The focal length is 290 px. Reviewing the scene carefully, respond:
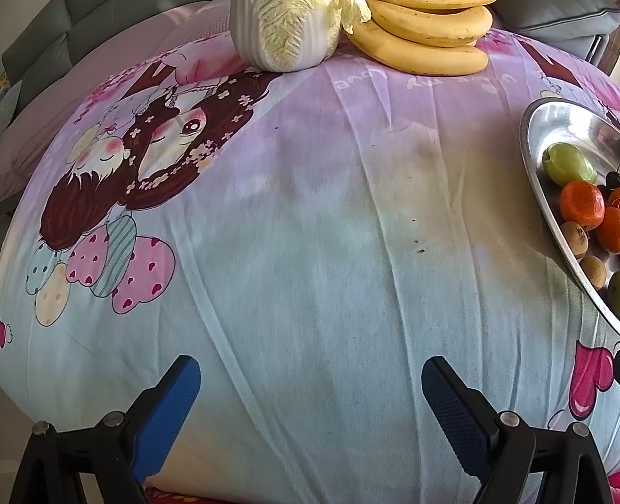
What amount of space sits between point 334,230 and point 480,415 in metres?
0.134

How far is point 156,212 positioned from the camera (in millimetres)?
212

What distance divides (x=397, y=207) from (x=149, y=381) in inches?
7.82

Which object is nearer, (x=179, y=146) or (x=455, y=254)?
(x=455, y=254)

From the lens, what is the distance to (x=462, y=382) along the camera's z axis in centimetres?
8.2

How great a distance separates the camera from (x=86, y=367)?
166 millimetres

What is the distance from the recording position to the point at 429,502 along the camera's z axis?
3.96 inches

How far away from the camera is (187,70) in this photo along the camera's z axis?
1.024ft

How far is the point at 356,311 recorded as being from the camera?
0.155 meters

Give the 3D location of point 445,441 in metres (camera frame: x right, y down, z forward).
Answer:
(0.072, 0.098, 0.115)

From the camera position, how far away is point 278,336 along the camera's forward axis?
0.156 m

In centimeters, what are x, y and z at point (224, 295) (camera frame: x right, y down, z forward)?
(-5.3, 2.7, 17.2)

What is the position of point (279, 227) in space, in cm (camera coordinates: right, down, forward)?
(-2.0, -1.6, 18.6)

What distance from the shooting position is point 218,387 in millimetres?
148

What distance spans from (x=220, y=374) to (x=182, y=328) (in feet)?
0.134

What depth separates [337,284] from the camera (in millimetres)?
163

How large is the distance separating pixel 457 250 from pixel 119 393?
0.247 m

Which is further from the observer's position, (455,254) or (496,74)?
(496,74)

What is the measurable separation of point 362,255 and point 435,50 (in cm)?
23.5

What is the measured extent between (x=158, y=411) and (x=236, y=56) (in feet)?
1.273

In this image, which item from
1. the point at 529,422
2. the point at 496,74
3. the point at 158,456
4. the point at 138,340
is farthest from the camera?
the point at 496,74

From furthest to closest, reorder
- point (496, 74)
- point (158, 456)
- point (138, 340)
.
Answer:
point (496, 74) > point (138, 340) > point (158, 456)

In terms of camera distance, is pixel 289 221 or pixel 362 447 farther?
pixel 289 221
